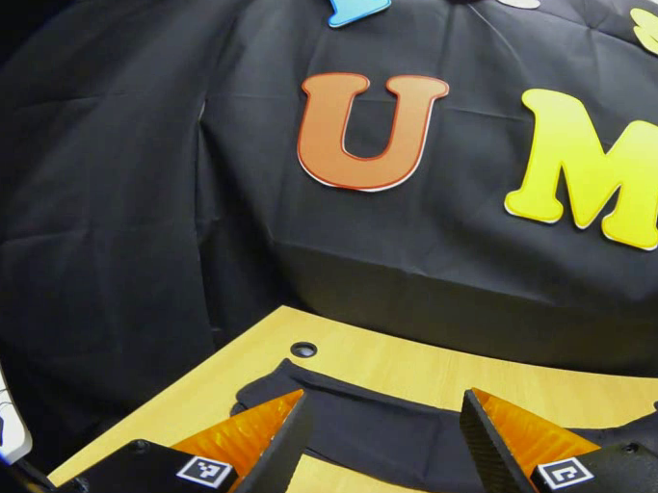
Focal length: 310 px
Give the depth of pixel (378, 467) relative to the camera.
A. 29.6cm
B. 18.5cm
A
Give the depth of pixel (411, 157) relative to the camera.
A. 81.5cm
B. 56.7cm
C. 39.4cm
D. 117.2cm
B
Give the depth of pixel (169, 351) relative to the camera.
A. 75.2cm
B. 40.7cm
A
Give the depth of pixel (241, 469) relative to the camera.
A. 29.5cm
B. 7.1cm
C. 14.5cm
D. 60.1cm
B
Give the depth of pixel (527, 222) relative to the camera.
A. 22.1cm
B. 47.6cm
B
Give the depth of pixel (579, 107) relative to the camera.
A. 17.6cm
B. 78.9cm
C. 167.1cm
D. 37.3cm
D
